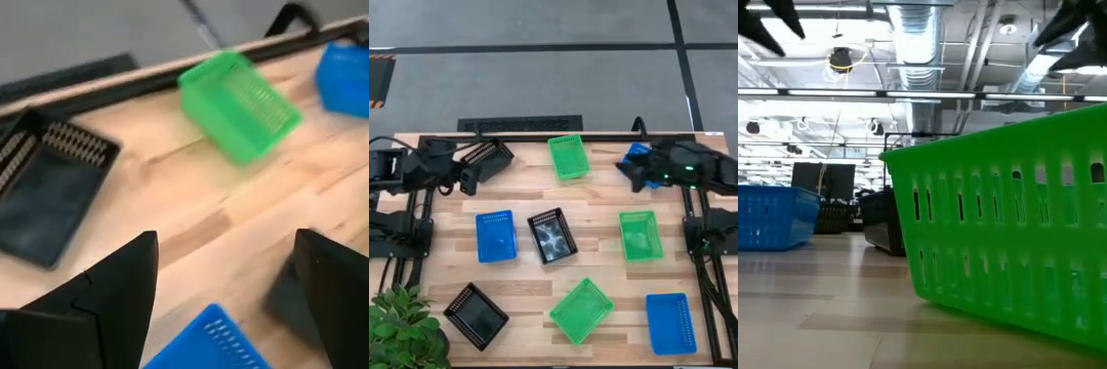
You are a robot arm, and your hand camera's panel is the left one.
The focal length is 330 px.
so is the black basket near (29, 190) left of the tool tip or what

yep

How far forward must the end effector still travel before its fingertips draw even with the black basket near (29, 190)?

About 10 in, forward only.

